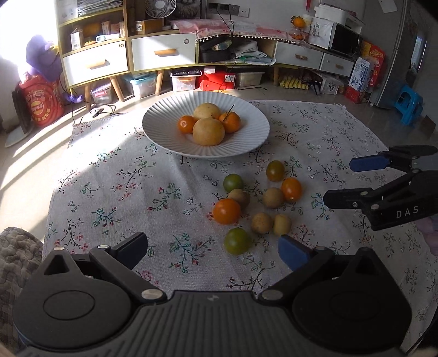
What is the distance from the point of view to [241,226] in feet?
0.755

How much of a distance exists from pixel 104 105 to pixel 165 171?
3.417 ft

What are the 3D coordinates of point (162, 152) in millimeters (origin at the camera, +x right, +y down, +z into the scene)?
(-75, -53, 295)

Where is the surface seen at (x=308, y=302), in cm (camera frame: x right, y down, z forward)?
(3.0, 3.6, 5.2)

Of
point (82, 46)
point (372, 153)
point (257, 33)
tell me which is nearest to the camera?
point (372, 153)

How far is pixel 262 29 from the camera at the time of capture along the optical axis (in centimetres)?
96.6

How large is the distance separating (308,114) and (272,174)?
0.900 feet

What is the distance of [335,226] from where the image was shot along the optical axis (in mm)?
231

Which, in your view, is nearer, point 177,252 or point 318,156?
point 177,252

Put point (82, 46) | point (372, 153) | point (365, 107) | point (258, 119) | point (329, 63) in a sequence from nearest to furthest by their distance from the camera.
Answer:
point (258, 119) → point (372, 153) → point (82, 46) → point (329, 63) → point (365, 107)

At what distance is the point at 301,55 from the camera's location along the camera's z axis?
3.623 feet

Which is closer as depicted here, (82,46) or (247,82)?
(82,46)

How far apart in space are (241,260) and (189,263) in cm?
5.5

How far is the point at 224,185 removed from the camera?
0.256 meters

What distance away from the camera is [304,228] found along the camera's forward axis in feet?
0.769

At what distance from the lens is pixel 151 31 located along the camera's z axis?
0.793 meters

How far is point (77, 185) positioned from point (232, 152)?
0.737 feet

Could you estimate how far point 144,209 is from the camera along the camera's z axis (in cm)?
23.2

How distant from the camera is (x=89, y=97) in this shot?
94.6cm

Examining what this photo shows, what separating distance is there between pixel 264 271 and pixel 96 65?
1.143 meters

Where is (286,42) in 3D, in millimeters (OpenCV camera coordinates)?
(479, -944, 1016)

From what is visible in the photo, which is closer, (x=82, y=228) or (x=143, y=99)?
(x=82, y=228)

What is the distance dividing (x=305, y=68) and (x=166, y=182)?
1478 mm
